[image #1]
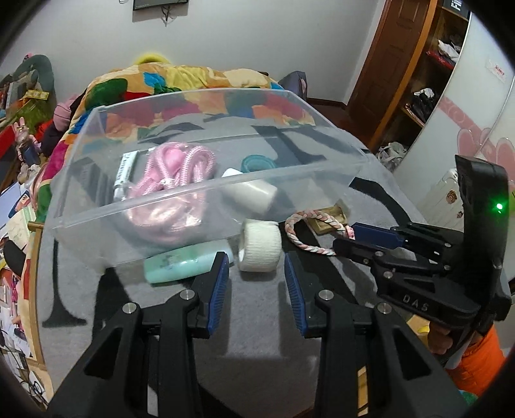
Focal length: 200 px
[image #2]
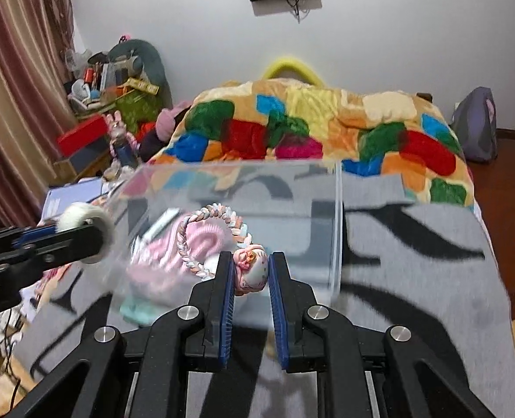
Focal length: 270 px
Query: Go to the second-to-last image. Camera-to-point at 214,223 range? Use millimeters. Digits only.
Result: 141
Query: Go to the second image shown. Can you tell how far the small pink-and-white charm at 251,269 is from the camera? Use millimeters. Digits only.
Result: 115
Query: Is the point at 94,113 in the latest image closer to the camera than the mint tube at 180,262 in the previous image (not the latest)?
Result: nope
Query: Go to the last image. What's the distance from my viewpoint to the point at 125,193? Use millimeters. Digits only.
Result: 306
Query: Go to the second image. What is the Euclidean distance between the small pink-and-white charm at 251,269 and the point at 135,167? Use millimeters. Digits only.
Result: 1190
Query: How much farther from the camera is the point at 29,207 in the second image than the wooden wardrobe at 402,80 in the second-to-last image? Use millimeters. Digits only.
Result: 487
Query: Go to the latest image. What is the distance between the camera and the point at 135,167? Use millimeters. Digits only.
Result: 1144
